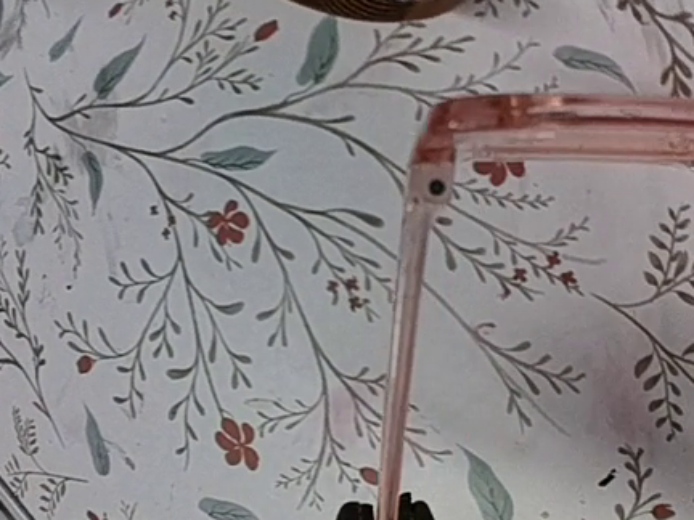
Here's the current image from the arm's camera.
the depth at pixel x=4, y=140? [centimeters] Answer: That's 23.2cm.
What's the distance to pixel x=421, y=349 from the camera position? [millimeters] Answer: Estimated at 153mm.
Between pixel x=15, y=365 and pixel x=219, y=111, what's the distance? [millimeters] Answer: roughly 158mm
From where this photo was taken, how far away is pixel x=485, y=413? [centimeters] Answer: The camera is 14.5cm from pixel x=485, y=413.
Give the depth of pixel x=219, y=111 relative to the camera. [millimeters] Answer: It's 180mm away.
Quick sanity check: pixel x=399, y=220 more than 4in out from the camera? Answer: yes
